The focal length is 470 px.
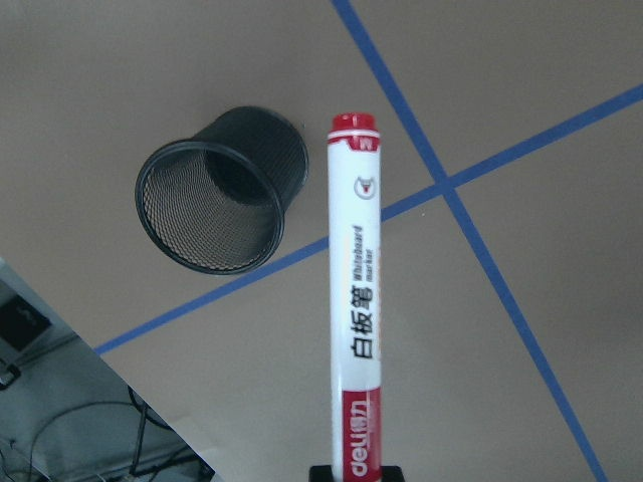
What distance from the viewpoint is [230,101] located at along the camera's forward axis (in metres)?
0.35

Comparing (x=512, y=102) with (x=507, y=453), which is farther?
(x=507, y=453)

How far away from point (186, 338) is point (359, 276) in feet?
1.29

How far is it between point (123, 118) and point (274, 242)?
7.30 inches

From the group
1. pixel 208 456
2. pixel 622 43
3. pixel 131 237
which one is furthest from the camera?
pixel 208 456

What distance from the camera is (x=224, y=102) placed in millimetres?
349

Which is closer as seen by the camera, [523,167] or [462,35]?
[462,35]

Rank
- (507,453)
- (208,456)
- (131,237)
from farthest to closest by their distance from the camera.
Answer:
1. (208,456)
2. (507,453)
3. (131,237)

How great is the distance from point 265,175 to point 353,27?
0.13 meters

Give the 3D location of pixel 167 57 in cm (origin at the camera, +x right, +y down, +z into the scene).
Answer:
(-11.2, -13.5, 34.0)

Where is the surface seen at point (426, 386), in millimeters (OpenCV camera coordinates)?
(102, 139, 454)

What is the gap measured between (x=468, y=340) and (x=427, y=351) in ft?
0.13

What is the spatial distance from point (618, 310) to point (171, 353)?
1.386 ft

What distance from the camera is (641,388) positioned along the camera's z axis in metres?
0.41

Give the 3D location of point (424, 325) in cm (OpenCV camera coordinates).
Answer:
(9.2, 7.4, 41.9)

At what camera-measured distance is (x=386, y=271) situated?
1.303 feet

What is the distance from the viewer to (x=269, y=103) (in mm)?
343

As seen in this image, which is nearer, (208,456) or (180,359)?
(180,359)

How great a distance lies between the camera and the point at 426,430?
48.4 centimetres

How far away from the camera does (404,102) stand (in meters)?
0.33

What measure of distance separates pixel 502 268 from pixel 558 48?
0.17 meters

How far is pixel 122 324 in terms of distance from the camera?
0.49 m

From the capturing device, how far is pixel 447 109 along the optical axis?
12.82 inches
